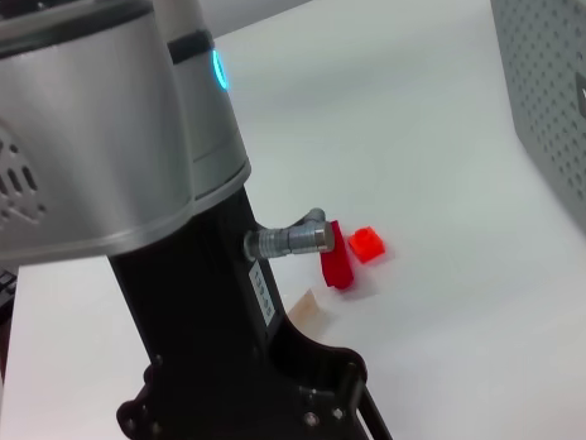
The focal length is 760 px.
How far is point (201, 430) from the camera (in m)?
0.250
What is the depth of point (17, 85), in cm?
15.8
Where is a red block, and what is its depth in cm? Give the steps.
Position in the image: (366, 243)
Opposite edges: (359, 231), (373, 258)
Apparent size = sqrt((373 - 359)^2 + (258 - 231)^2) = 30 px
Real size: about 1.8 cm
Depth = focal length * real size / apparent size = 760 * 1.8 / 30 = 45.6 cm
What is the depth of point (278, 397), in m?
0.238
